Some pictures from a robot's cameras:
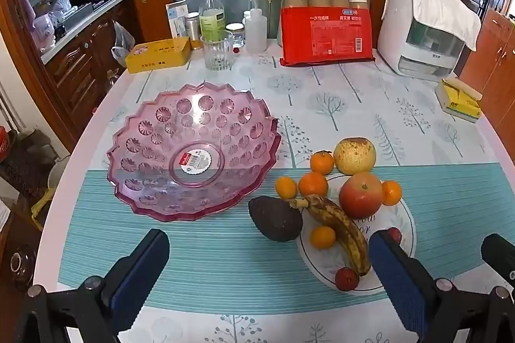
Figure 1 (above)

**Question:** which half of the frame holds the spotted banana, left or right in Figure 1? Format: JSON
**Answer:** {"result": "right"}

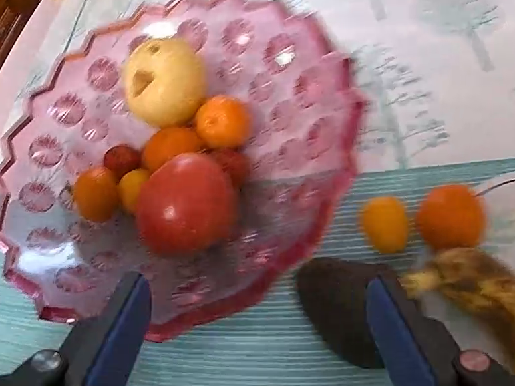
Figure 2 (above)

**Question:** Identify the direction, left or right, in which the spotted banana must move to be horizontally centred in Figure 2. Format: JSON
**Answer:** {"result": "left"}

